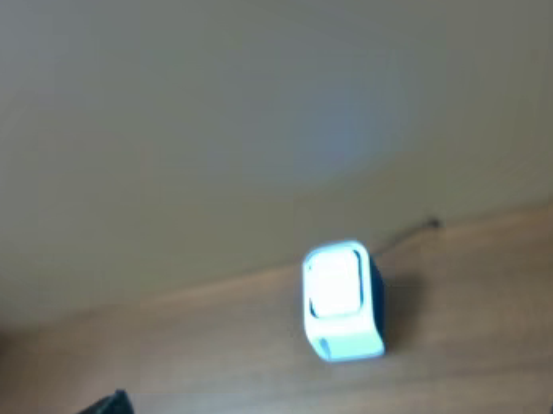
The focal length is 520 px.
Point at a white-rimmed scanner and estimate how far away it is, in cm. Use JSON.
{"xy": [341, 282], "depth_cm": 62.8}
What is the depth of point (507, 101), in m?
0.568
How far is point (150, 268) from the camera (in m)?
0.842
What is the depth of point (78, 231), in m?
0.784
